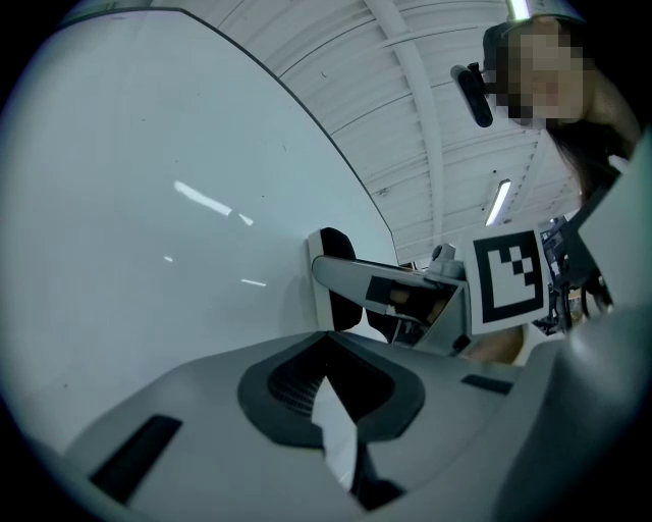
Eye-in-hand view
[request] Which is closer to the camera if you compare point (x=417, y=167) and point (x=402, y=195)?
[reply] Point (x=417, y=167) is nearer.
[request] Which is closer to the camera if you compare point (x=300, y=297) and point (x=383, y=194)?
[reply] Point (x=300, y=297) is nearer.
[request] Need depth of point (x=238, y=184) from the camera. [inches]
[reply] I'd say 5.0 in.
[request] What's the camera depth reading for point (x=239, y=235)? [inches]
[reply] About 4.7 in from the camera.
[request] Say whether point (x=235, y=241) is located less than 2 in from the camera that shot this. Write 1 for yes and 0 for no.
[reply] 0
